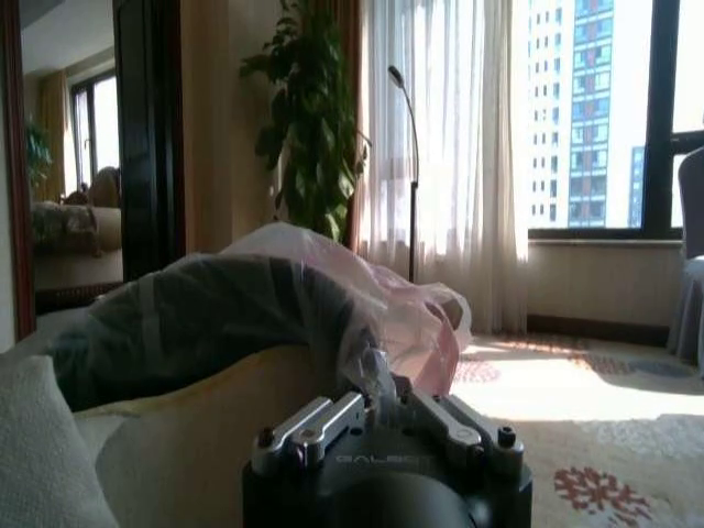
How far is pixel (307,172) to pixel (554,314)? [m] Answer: Roughly 1.786 m.
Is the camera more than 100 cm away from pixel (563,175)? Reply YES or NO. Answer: YES
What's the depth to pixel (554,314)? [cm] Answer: Roughly 238.7 cm from the viewpoint.
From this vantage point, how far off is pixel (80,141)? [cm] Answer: Roughly 555.6 cm from the viewpoint.
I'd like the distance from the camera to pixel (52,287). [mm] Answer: The depth is 3106 mm.
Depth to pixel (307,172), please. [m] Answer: It's 2.251 m away.
